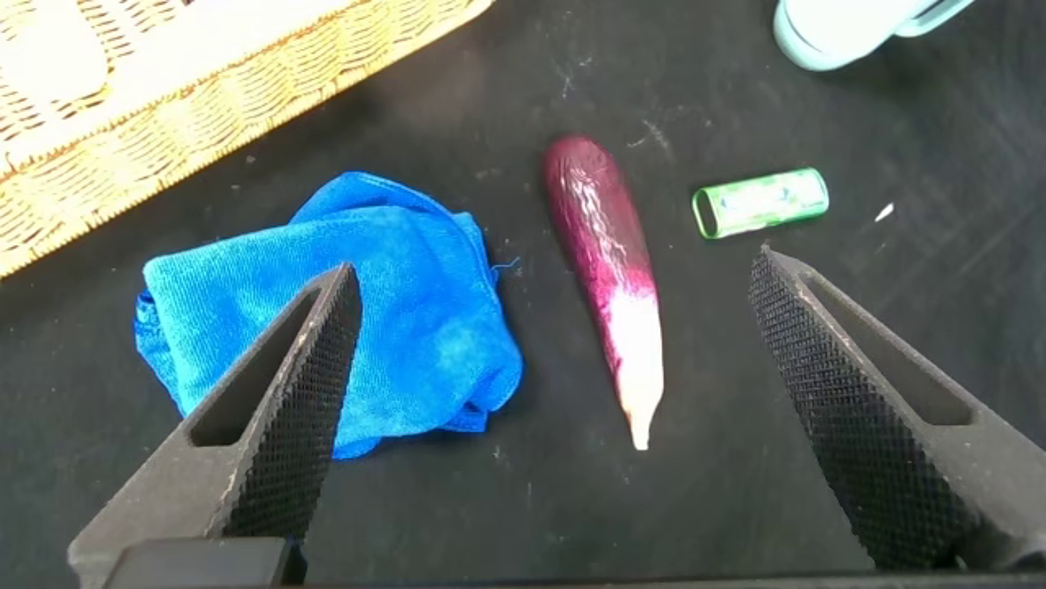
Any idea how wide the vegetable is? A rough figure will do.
34 mm
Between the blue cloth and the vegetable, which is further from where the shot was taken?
the vegetable
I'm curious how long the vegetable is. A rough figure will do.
149 mm
